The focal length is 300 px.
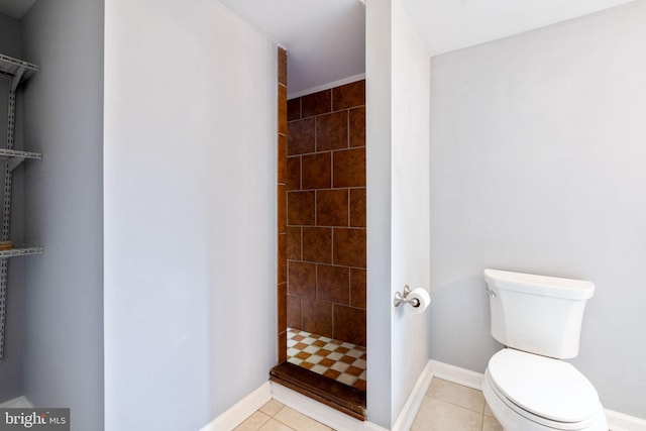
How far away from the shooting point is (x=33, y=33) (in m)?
1.52

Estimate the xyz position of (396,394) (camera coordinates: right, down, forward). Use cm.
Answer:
(34, 84, 141)

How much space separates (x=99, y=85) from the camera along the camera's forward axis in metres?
1.07

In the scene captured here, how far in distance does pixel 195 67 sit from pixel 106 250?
0.85 meters

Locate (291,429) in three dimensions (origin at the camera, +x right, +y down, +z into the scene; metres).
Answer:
(-0.16, 1.07, 1.49)

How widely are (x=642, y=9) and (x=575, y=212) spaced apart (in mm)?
979

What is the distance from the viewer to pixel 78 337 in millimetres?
1191

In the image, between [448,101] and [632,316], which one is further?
[448,101]

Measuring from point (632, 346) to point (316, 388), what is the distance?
156cm

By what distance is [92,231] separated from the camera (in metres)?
1.10

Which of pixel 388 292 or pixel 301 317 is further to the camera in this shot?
pixel 301 317

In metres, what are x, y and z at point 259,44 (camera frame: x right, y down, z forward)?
(-0.35, -0.96, 1.67)

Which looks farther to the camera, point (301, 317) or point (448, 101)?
point (301, 317)

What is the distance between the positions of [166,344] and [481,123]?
1984mm

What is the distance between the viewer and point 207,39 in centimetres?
138

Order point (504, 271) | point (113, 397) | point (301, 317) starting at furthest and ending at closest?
point (301, 317)
point (504, 271)
point (113, 397)

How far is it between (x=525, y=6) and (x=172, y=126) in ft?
5.68

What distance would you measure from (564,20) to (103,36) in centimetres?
211

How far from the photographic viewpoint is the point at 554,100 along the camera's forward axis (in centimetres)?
158

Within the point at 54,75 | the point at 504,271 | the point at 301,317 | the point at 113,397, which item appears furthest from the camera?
the point at 301,317

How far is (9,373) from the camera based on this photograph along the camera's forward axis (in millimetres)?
1592

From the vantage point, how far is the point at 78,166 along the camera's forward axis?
1183 millimetres

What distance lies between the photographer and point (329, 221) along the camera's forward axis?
2416 millimetres
